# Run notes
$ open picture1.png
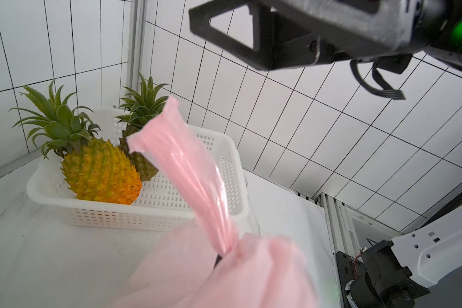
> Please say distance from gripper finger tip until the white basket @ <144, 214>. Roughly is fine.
265 mm
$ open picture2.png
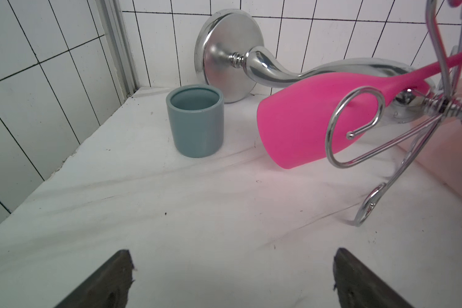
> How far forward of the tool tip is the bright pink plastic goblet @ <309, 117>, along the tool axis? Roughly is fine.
106 mm
